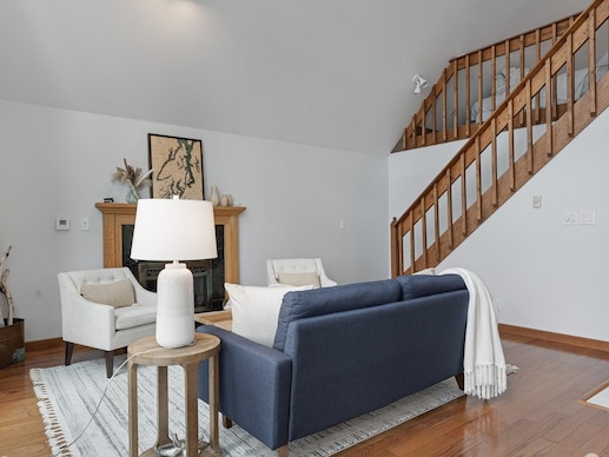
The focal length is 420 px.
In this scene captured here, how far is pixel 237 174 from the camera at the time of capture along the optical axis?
17.2ft

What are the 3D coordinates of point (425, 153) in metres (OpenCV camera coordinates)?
(1.79, -1.11, 6.32)

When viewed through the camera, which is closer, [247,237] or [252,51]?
[252,51]

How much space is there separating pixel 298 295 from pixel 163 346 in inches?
26.3

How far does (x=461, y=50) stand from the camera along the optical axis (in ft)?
18.8

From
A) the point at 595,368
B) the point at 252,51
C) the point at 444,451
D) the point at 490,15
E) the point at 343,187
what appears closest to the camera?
the point at 444,451

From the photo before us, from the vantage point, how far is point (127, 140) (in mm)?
4461

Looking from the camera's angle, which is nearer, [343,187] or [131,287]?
[131,287]

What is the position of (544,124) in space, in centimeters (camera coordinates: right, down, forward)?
(272, -118, 488)

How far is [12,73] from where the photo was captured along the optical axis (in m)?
3.65

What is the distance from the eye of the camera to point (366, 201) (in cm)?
660

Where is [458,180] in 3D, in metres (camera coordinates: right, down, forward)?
(2.05, -0.64, 5.71)

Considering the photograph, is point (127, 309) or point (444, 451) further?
point (127, 309)

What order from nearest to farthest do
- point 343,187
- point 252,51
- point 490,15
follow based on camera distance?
point 252,51, point 490,15, point 343,187

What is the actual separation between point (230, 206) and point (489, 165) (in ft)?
10.5

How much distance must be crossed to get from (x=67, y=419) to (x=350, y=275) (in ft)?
14.7

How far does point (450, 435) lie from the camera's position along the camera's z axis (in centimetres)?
231

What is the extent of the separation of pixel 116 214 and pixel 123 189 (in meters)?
0.33

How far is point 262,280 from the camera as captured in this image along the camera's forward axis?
5440 millimetres

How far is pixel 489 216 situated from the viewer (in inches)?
188

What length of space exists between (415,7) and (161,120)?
121 inches

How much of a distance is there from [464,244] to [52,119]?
4.59 meters

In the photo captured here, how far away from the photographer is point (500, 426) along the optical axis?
7.90ft
